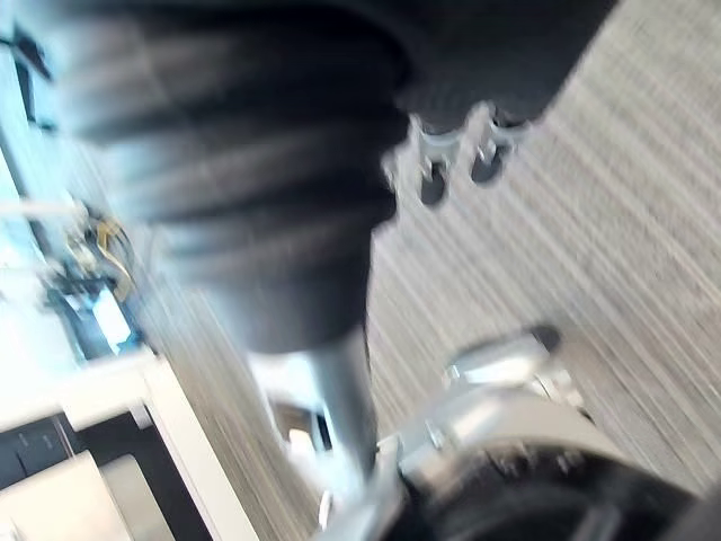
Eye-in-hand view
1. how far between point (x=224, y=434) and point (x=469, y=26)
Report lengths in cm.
Straight line: 133.0 centimetres.
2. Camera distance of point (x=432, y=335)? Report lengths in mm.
I'd estimate 696 millimetres.
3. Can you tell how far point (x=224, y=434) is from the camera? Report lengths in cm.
I'd estimate 117.4 centimetres.
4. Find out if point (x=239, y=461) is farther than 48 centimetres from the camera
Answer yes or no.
yes
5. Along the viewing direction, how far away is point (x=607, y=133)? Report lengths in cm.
It's roughly 49.9 centimetres from the lens.
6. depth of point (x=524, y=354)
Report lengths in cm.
Somewhere near 56.8 centimetres.
